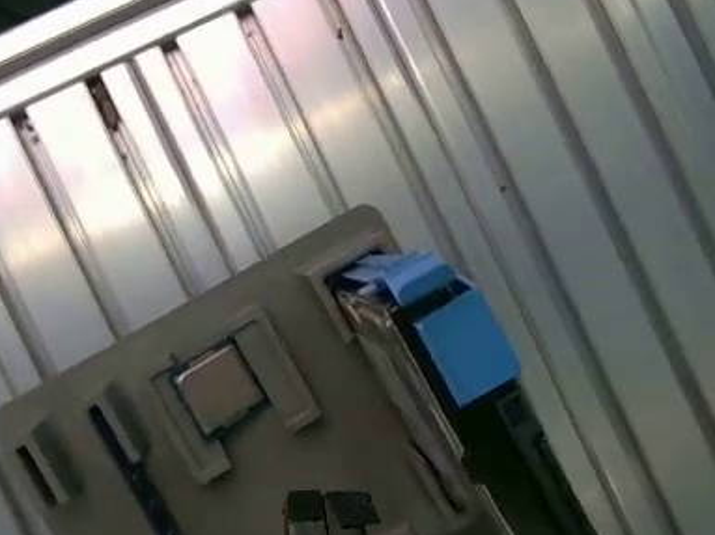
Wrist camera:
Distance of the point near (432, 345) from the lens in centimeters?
20.1 cm
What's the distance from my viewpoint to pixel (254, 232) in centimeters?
35.4 cm
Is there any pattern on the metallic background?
Yes, it has long parallel ridges running across it.
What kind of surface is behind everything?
A shiny, ridged metal surface
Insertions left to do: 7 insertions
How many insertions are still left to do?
There are 7 insertions left to do.
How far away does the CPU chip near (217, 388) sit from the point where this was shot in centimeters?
33.5 cm
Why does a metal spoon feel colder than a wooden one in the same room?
Metal conducts heat away from your hand faster than wood does, so it feels colder.
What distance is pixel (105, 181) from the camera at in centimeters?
34.3 cm
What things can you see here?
I can see a grey holder with slots, a square metallic chip, a part with a bright blue end, and a ridged metal surface.
